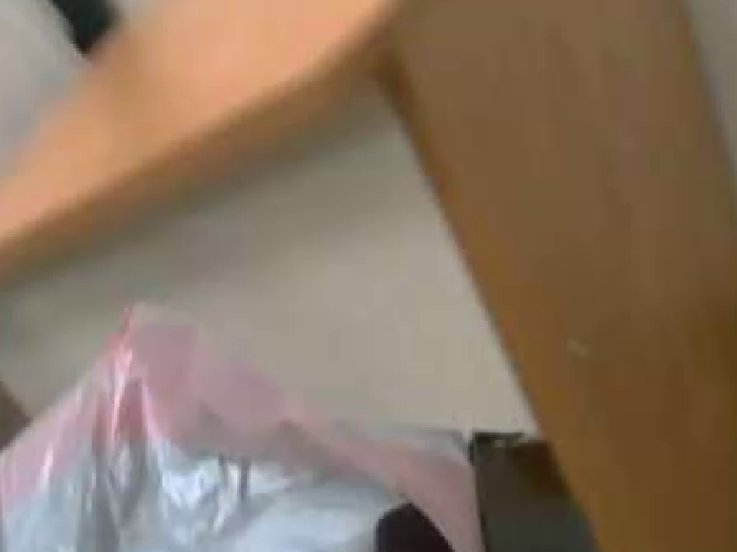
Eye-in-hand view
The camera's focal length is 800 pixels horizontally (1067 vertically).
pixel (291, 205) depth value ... 34.1 centimetres
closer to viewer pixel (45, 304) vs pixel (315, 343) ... pixel (315, 343)
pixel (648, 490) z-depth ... 42.1 centimetres
